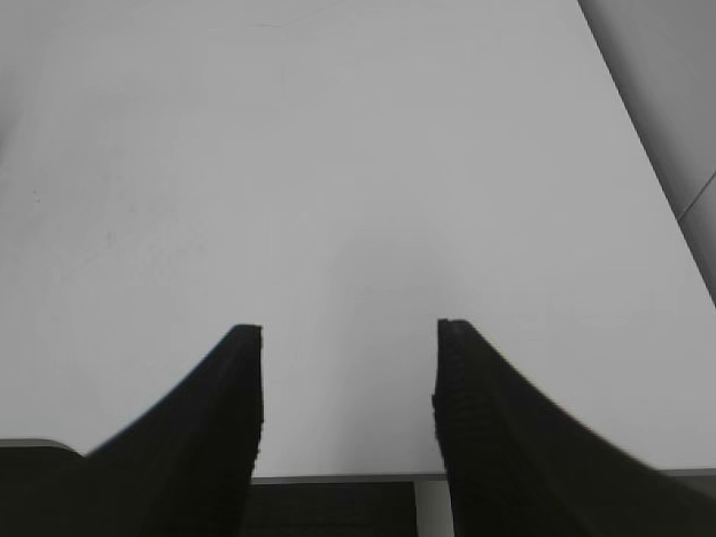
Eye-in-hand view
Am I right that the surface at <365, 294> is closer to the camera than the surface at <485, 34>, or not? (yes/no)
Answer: Yes.
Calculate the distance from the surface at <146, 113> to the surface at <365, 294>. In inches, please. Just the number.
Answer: 10.4
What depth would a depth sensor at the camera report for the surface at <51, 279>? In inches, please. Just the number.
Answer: 15.6
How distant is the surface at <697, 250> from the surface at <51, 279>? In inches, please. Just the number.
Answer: 18.9
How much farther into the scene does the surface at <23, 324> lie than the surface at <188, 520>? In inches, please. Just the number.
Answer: 12.0
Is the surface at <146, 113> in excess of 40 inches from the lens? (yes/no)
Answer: No.
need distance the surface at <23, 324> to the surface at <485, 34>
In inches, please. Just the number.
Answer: 19.0
